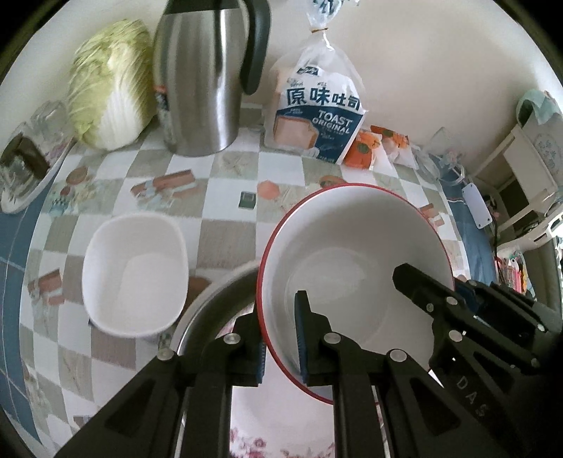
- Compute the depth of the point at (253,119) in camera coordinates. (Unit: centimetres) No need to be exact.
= 34
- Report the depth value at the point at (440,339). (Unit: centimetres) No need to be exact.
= 7
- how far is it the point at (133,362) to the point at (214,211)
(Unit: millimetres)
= 203
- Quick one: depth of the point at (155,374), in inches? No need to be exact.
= 2
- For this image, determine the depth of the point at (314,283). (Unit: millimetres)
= 145
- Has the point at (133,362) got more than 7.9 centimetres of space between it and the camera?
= Yes
